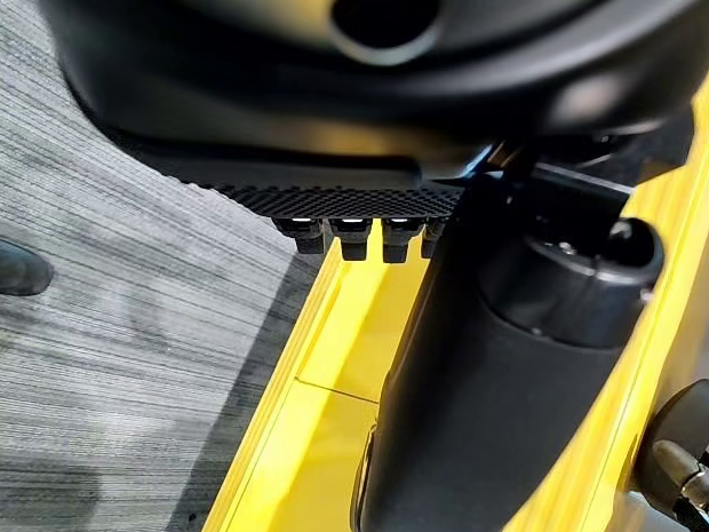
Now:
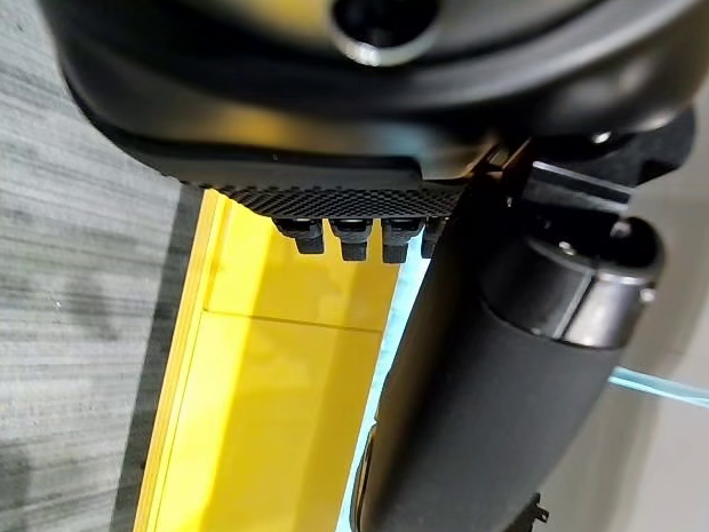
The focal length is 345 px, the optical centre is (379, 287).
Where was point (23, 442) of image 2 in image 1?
[100, 472]
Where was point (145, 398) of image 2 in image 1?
[213, 448]
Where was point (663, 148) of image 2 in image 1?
on the gripper
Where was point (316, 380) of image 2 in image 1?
hidden
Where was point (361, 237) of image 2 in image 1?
on the gripper
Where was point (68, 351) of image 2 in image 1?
[163, 392]
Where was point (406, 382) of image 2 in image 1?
on the gripper
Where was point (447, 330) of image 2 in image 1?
on the gripper
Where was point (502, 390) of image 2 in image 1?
on the gripper
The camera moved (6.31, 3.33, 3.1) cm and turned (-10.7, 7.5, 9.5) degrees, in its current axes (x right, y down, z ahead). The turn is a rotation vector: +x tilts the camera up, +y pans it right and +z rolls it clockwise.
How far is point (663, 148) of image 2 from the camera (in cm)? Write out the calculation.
Match in image 1: it moves with the camera, so can't triangulate
Estimated depth: about 5.2 cm
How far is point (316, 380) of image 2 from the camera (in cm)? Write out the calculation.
Match in image 1: hidden, so can't triangulate
Estimated depth: about 66.9 cm
